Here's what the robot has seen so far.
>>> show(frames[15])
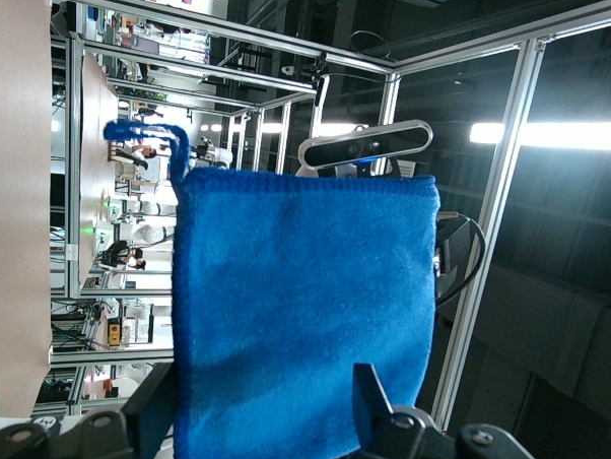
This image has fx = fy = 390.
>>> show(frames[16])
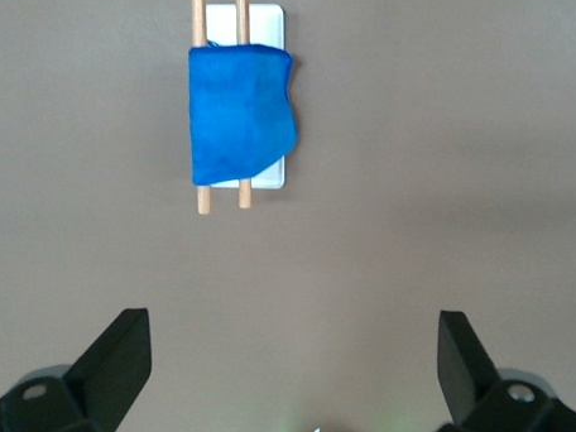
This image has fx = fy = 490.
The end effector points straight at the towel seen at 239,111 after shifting 85 mm to the left and 77 mm up.
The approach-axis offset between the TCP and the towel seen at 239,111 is 386 mm.
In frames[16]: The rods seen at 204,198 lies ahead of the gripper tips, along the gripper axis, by 387 mm.
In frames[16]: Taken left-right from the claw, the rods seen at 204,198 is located 126 mm to the left.
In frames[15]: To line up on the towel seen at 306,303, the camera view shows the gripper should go up.
